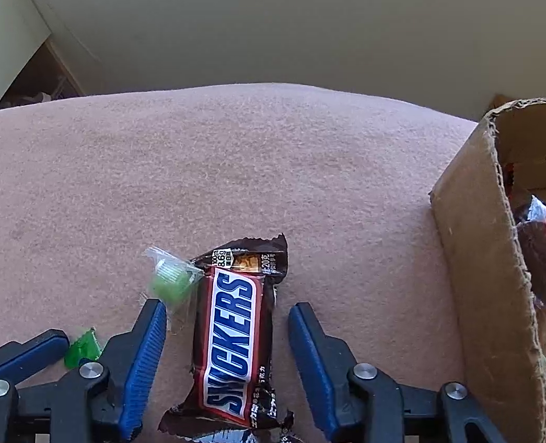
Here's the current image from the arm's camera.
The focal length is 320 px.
Q1. Report the depth value at the surface at (244, 164). No need to be exact.
A1. Roughly 15 centimeters from the viewpoint.

Q2. how far the surface at (210, 274) from the surface at (242, 108)
No need to be exact.
A2. The distance is about 10 centimeters.

Q3. camera to the surface at (67, 394) longer than camera to the surface at (210, 274)? Write 1 for yes and 0 for no.
A3. 0

Q4. I want to know how far the surface at (131, 191) is from the camera. No need to be exact.
A4. Close to 15 centimeters.

Q5. Report the depth value at the surface at (242, 108). No need to be exact.
A5. 17 centimeters, roughly.

